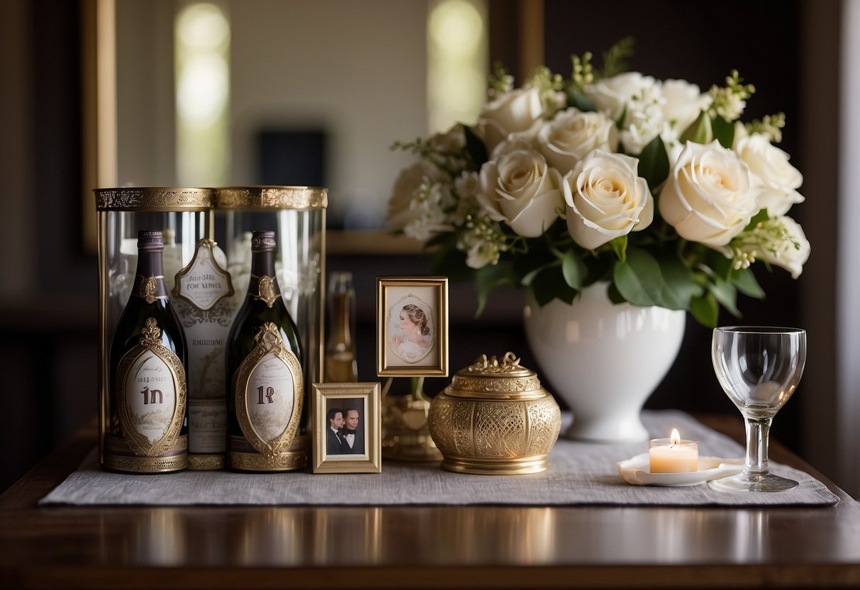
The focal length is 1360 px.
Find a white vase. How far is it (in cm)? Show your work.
Location: (604, 359)
Edge pixels: (559, 300), (646, 437)
Apparent span = √((646 - 559)² + (437 - 300)²) = 162 px
Real span ≈ 20.5 cm
Distance from the camera = focal length × real span / apparent span = 1360 × 20.5 / 162 = 172.1 cm
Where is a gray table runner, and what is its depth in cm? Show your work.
Location: (449, 488)
Edge pixels: (45, 501), (810, 476)
Apparent span = √((810 - 45)² + (501 - 476)²) = 765 px
Real span ≈ 83.0 cm
Distance from the camera = focal length × real span / apparent span = 1360 × 83.0 / 765 = 147.6 cm
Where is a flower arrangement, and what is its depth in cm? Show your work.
Location: (608, 191)
Edge pixels: (395, 184), (800, 198)
Apparent span = √((800 - 395)² + (198 - 184)²) = 405 px
Real span ≈ 49.5 cm
Distance from the camera = focal length × real span / apparent span = 1360 × 49.5 / 405 = 166.2 cm
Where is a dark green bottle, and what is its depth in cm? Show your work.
Location: (147, 374)
Edge pixels: (145, 472), (150, 231)
Apparent span = √((150 - 145)² + (472 - 231)²) = 241 px
Real span ≈ 26.7 cm
Distance from the camera = focal length × real span / apparent span = 1360 × 26.7 / 241 = 150.7 cm
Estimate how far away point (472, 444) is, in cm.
151.7
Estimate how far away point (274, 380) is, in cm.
149.3
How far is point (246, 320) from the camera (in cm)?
151.9
